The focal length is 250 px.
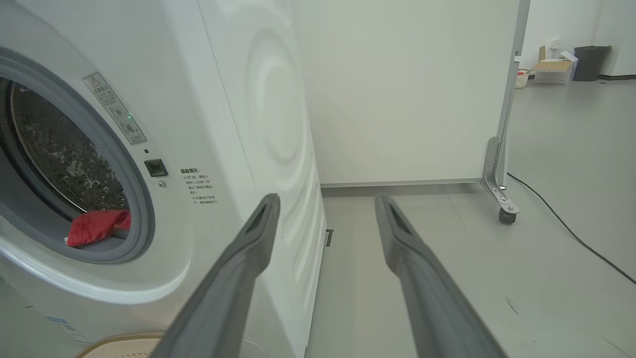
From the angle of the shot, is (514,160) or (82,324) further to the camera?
(514,160)

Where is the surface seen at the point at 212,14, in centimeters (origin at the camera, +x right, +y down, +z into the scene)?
(-11.1, -19.1, 25.1)

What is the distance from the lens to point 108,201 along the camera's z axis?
1.712ft

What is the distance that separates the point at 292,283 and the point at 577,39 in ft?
13.183

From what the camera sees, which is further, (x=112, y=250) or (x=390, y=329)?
(x=390, y=329)

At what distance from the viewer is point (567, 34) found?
2475 mm

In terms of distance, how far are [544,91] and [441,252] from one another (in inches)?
101.78

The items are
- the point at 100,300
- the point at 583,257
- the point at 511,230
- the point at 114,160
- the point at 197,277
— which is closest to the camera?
the point at 114,160

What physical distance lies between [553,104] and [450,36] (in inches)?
75.19

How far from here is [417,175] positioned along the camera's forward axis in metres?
0.945

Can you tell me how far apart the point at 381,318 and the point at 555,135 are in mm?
1565

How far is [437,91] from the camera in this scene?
31.01 inches

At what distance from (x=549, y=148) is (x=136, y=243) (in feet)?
5.707

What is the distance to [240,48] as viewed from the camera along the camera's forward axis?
1.017 feet

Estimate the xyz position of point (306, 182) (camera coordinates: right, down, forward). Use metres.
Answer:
(-0.030, -0.035, 0.627)

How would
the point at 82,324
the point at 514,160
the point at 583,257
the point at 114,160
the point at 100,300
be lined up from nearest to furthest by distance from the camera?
the point at 114,160, the point at 100,300, the point at 82,324, the point at 583,257, the point at 514,160

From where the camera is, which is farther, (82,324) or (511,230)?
(511,230)

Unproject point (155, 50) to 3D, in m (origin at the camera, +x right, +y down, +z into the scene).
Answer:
(-0.144, -0.128, 0.209)

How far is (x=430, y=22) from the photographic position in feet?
2.282

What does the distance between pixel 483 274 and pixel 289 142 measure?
0.630m

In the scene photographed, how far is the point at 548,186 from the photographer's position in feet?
3.078

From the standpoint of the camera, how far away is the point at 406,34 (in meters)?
0.720

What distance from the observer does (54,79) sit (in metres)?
0.249
